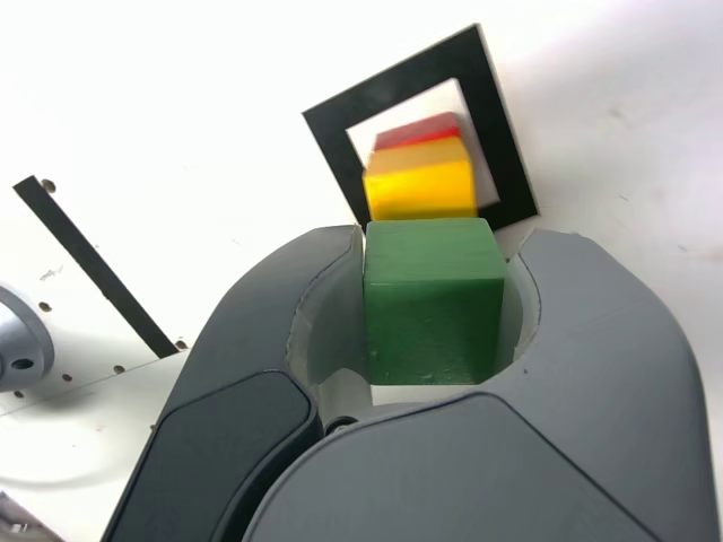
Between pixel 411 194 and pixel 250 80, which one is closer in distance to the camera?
pixel 411 194

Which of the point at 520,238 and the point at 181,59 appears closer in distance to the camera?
the point at 181,59

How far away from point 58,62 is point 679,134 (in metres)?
0.329

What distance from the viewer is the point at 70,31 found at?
22.9 centimetres

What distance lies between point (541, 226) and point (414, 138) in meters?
0.099

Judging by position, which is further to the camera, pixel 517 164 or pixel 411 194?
pixel 517 164

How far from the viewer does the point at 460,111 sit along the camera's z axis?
8.97 inches

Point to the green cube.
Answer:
(432, 299)

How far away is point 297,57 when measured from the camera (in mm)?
223

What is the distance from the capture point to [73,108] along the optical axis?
0.248m

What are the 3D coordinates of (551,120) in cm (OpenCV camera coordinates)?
(10.0, -7.8, 22.5)

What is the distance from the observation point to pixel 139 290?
1.004ft

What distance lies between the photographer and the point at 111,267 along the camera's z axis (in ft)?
0.980

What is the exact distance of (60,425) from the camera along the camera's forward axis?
38.9 cm

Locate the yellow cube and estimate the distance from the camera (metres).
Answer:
(418, 189), 0.168 metres

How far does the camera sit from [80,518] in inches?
18.21

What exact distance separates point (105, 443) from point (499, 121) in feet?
1.361

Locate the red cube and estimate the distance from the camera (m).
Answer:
(416, 131), 0.215 m

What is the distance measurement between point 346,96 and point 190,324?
19.3cm

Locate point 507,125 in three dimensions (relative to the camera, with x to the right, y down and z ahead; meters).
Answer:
(0.078, -0.076, 0.229)
